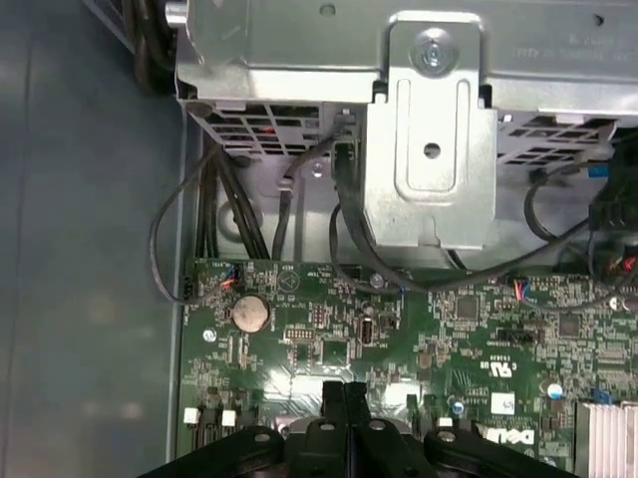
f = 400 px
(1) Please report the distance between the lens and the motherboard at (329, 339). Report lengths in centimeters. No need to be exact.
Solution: 23 centimeters
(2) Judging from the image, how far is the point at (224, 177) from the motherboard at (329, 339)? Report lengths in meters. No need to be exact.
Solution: 0.11 meters
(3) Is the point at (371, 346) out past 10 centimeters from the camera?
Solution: yep
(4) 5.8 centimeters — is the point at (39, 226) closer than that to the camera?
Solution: nope
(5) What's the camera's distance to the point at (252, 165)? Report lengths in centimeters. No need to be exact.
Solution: 25 centimeters
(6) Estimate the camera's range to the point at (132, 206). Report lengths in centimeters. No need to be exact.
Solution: 17 centimeters
